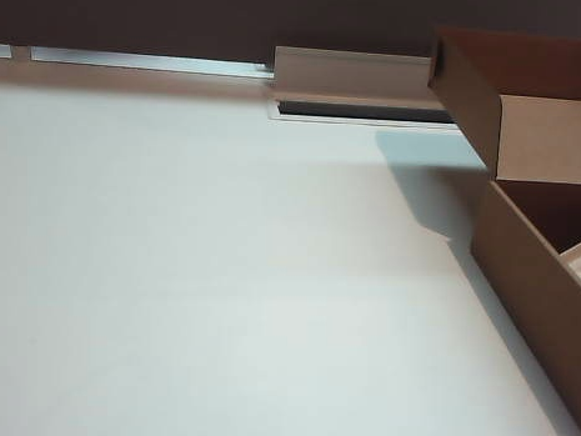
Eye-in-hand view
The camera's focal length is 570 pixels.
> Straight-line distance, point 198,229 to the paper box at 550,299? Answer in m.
0.251 metres
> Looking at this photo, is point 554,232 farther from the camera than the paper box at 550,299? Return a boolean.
true
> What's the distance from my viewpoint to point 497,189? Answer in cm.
40.6 centimetres
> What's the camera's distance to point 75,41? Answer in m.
0.712 metres
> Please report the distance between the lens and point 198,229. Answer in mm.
437 millimetres
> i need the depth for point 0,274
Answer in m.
0.367 metres
